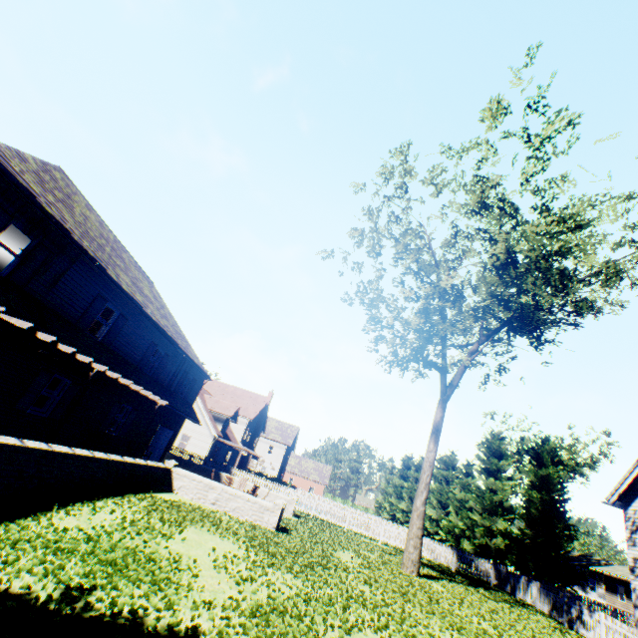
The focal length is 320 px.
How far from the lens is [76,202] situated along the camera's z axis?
14914 mm

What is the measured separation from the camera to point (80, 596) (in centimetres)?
490

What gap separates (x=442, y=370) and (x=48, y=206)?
62.6ft

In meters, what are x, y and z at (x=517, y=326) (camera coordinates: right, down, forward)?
(13.16, 0.49, 21.11)

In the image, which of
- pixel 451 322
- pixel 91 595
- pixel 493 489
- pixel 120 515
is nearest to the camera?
pixel 91 595

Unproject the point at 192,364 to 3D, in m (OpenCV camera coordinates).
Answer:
(-9.19, 3.31, 23.25)

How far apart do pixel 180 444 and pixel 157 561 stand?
27738 mm

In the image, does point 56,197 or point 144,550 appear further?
point 56,197

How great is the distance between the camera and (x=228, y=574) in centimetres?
720

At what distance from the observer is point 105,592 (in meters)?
5.21

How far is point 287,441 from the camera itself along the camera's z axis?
192 ft

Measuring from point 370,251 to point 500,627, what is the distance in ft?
51.2

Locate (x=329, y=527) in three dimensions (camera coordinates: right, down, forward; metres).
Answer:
(0.70, 13.89, 21.22)

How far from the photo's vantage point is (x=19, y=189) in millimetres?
9641

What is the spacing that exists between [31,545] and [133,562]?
1759 millimetres

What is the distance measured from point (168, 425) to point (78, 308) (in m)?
12.4

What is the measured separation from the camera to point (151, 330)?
1783cm

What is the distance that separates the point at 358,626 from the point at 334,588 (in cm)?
201

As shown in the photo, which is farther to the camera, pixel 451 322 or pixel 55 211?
pixel 451 322

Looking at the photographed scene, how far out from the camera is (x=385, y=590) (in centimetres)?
970

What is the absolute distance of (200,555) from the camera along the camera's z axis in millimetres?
7680

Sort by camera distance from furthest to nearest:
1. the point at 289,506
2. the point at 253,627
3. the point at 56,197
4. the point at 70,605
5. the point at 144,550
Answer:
the point at 289,506 > the point at 56,197 > the point at 144,550 > the point at 253,627 > the point at 70,605

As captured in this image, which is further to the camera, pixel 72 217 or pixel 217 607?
pixel 72 217
